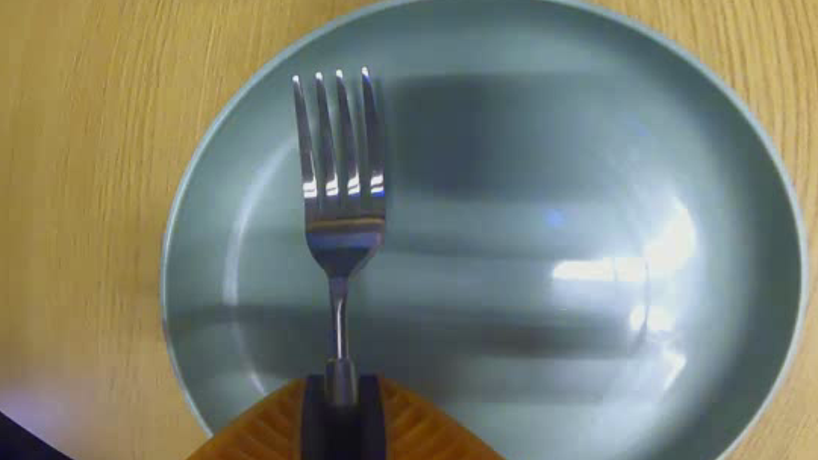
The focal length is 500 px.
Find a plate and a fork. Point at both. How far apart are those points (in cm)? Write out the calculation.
Plate: at (582, 288), depth: about 14.3 cm
Fork: at (346, 192), depth: about 15.2 cm
Difference across the image: about 8.3 cm
Depth difference = 15.2 - 14.3 = 0.9 cm
Distance = sqrt(difference across the image^2 + depth difference^2) = sqrt(8.3^2 + 0.9^2) = 8.3 cm
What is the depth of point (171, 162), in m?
0.203
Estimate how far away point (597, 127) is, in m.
0.143
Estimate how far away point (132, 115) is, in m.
0.214
